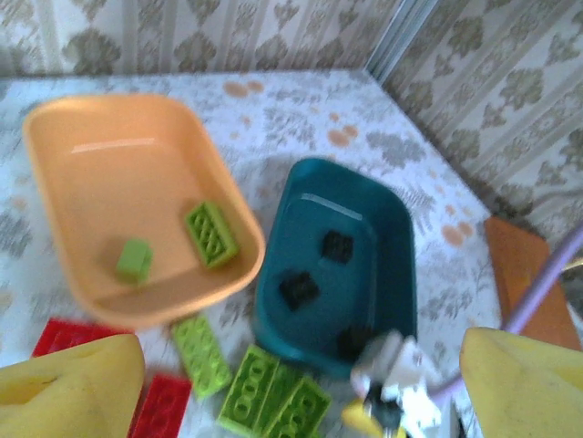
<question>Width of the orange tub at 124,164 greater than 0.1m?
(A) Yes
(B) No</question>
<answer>A</answer>
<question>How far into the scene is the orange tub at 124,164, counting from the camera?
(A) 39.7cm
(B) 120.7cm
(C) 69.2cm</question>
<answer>A</answer>
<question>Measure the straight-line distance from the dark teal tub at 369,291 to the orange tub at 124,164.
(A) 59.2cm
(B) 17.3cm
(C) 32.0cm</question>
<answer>C</answer>
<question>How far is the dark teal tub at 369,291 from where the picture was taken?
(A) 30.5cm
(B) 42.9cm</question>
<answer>B</answer>
